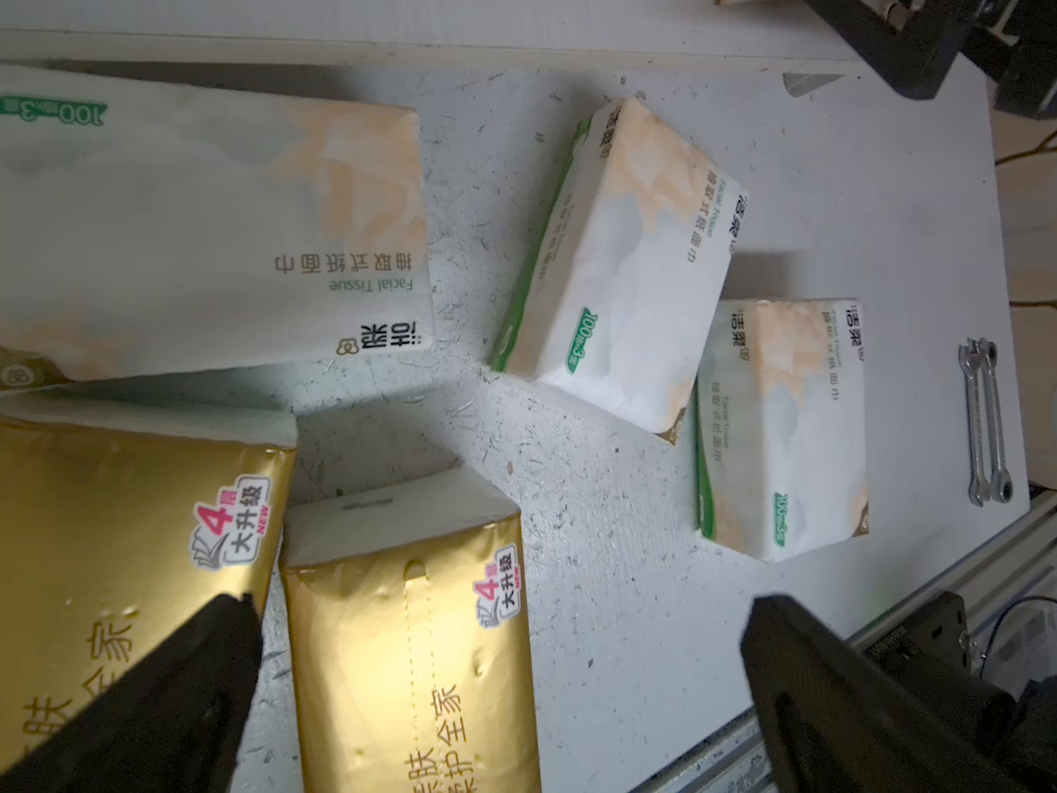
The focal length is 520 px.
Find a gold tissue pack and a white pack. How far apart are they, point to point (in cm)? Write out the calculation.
Gold tissue pack: pixel (400, 563), depth ≈ 17.3 cm
White pack: pixel (626, 270), depth ≈ 23.1 cm
Offset across the image ≈ 13.3 cm
Depth offset = 23.1 - 17.3 = 5.8 cm
Distance = √(offset across the image² + depth offset²) = √(13.3² + 5.8²) = 14.5 cm
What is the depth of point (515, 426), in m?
0.27
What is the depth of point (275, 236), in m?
0.17
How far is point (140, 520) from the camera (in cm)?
14.0
